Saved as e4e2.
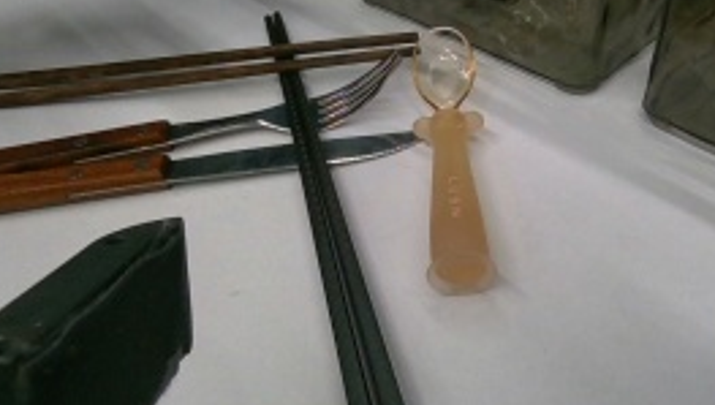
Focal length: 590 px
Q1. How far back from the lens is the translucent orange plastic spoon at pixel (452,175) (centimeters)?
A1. 20 centimetres.

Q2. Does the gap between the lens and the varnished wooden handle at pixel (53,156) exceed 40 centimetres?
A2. No.

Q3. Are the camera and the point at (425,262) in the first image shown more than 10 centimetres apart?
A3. Yes.

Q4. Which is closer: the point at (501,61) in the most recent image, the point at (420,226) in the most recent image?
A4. The point at (420,226) in the most recent image.

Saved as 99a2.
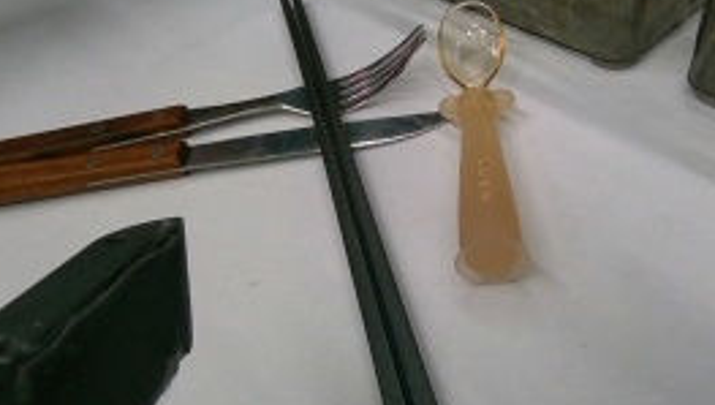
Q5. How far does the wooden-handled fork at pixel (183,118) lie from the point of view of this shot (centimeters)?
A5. 25 centimetres.

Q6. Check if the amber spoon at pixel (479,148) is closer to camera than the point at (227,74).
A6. Yes.

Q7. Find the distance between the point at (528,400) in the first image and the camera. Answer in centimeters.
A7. 16 centimetres.

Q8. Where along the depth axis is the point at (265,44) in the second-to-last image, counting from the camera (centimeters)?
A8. 31 centimetres.

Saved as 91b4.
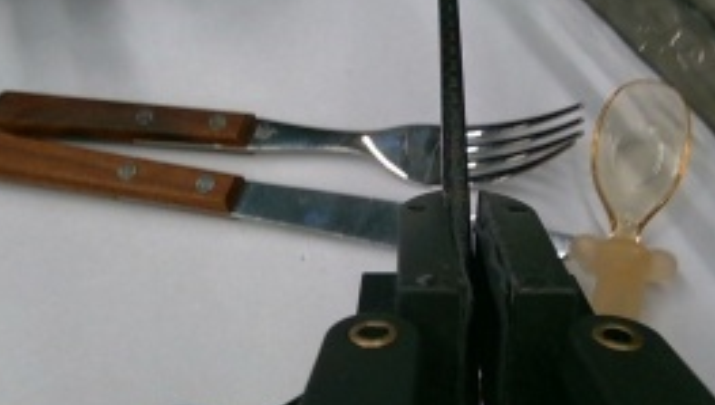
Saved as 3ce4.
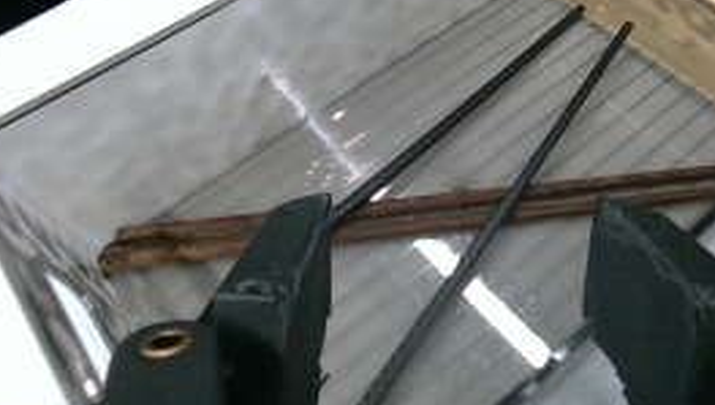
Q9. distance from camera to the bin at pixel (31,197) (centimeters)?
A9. 20 centimetres.

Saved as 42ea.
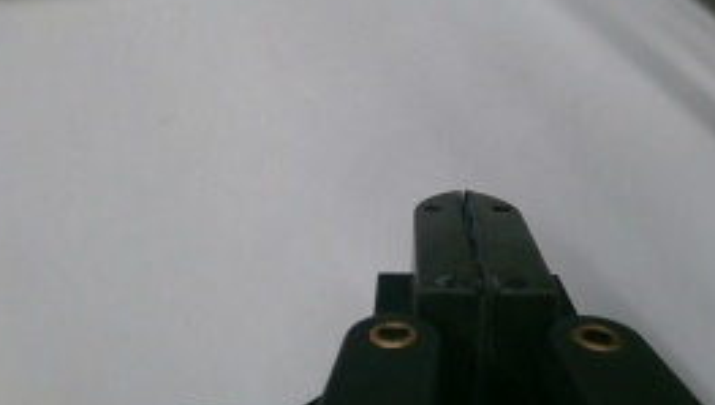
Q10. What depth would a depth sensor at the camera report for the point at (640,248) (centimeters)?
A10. 15 centimetres.

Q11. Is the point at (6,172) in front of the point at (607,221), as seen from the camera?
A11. No.

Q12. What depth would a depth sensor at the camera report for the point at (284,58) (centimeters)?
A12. 19 centimetres.

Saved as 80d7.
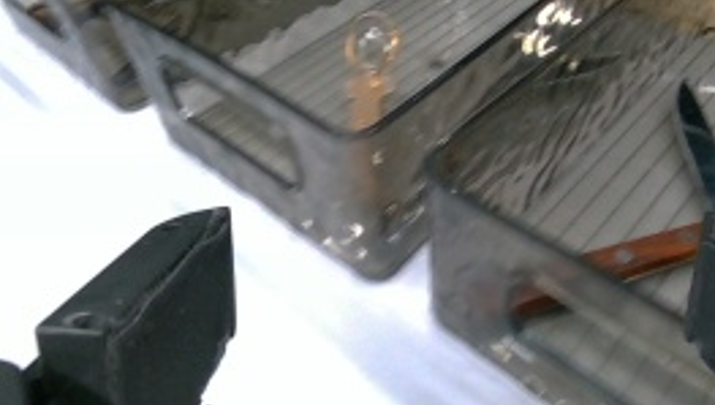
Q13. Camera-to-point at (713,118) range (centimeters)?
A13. 27 centimetres.

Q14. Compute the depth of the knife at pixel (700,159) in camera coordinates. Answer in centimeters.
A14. 24 centimetres.

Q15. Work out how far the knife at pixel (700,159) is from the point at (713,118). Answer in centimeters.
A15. 4 centimetres.

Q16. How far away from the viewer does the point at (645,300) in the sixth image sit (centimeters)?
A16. 13 centimetres.

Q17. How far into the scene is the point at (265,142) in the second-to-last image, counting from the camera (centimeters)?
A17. 18 centimetres.

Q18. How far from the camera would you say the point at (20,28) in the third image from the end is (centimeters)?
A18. 32 centimetres.

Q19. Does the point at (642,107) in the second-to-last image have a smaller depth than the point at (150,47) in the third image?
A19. Yes.

